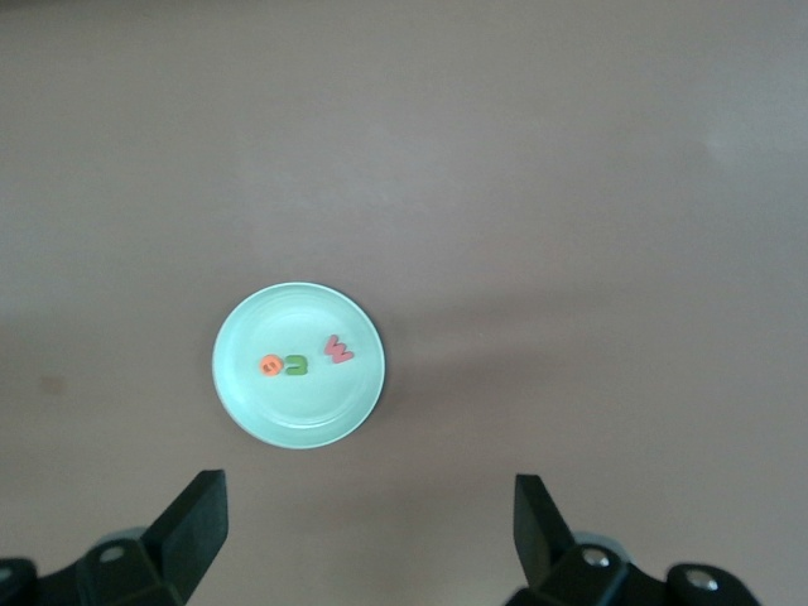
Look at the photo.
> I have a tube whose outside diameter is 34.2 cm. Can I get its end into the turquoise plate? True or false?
False
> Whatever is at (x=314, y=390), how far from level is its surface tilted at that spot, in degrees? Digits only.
2
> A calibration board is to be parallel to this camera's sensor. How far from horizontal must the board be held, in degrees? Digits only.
7
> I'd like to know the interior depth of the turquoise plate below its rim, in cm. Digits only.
2.0
